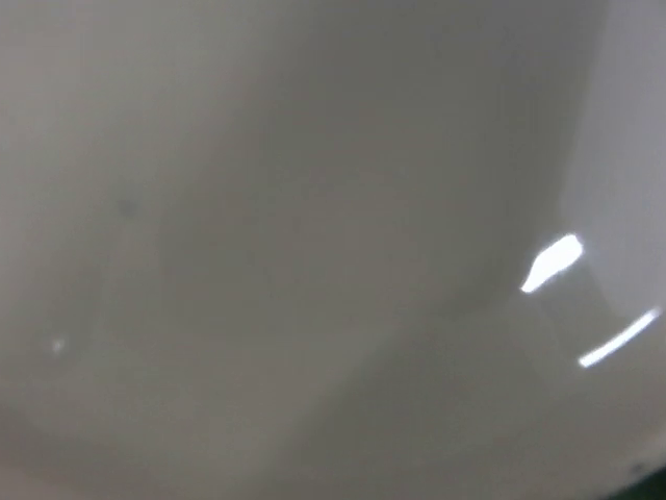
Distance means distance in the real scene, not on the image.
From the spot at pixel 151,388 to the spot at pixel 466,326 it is 4.2 cm.
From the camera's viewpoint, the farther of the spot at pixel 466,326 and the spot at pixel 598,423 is the spot at pixel 466,326.
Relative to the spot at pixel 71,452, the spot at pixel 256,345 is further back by 2.1 cm.
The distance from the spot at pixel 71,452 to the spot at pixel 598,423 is 5.0 cm.
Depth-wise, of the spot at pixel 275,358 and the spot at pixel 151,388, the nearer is the spot at pixel 151,388.
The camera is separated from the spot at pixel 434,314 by 6.5 cm.
